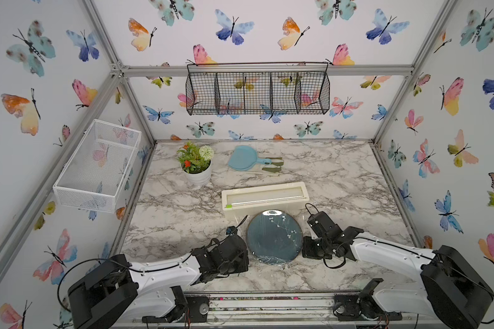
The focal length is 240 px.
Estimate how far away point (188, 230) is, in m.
0.929
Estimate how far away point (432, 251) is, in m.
0.477
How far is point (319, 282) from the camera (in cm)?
81.1
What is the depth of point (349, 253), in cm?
61.9
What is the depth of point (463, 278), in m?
0.459
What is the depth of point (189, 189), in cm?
104.5
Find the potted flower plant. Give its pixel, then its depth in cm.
(195, 162), 90.4 cm
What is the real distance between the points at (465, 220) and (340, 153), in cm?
54.0
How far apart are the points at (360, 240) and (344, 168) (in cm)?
58.6
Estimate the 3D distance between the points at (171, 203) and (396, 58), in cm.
108.9
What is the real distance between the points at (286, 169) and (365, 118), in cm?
47.6
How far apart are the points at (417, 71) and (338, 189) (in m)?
0.564
